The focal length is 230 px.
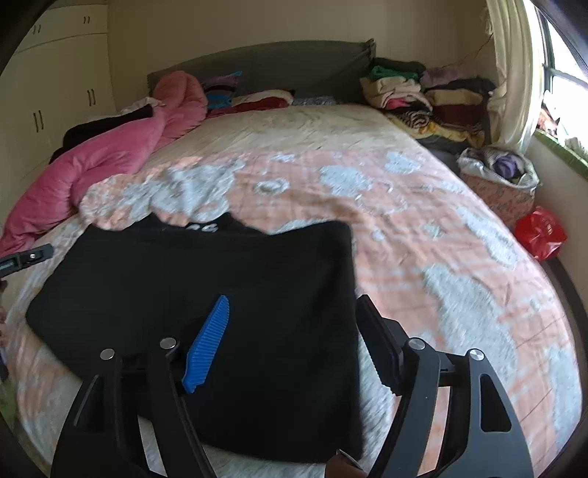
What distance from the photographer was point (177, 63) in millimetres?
1462

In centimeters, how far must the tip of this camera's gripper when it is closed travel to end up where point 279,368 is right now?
5.2

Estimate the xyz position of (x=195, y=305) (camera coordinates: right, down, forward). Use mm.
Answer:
(-90, 60, 190)

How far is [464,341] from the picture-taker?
142 mm

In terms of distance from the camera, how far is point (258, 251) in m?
0.239

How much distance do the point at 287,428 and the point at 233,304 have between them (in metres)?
0.116

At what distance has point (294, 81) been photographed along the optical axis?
1.497m

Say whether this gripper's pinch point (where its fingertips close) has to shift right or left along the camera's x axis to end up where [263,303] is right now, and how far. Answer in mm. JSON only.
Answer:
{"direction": "left", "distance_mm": 25}

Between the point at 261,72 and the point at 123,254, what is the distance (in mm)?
1847

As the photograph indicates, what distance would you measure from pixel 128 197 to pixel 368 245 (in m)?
0.513

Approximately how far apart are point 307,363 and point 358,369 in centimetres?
3.6

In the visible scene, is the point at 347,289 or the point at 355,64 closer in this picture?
the point at 347,289

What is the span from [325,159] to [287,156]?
0.094 m

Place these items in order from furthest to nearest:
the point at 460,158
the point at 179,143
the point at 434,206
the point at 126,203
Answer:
1. the point at 460,158
2. the point at 179,143
3. the point at 126,203
4. the point at 434,206

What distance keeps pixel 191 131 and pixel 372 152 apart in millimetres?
1007

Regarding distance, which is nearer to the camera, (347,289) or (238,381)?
(238,381)

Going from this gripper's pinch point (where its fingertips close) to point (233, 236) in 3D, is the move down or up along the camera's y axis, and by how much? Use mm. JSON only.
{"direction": "up", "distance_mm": 42}

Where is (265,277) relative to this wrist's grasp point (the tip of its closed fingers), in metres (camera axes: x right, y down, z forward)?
(-0.025, -0.003, 0.079)

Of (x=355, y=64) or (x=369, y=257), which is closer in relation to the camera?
(x=369, y=257)

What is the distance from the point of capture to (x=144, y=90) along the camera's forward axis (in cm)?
163.8

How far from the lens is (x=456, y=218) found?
0.928 ft

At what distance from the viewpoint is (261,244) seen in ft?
0.815

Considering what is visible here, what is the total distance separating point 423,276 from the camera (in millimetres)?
207

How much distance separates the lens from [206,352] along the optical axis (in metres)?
0.078

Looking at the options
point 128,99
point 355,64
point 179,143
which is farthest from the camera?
point 128,99

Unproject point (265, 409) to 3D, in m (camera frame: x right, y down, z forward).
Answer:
(-0.017, 0.110, 0.117)

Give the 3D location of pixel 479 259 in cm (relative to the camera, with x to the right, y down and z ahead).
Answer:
(24.0, 2.2, 21.4)
